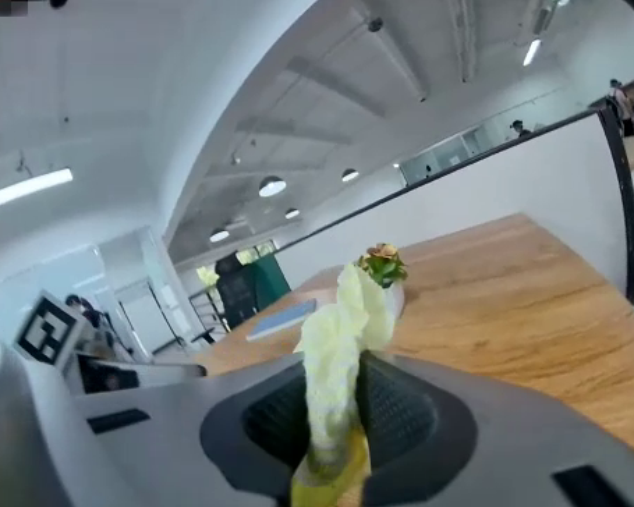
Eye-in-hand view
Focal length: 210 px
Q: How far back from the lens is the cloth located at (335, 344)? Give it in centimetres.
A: 8.9 cm
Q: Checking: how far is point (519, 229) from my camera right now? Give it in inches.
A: 17.1 in
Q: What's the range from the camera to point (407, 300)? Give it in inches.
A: 16.4 in
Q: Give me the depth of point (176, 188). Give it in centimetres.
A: 243.2 cm
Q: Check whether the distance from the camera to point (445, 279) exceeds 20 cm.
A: yes
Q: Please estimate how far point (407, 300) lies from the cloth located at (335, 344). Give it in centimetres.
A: 38.0 cm
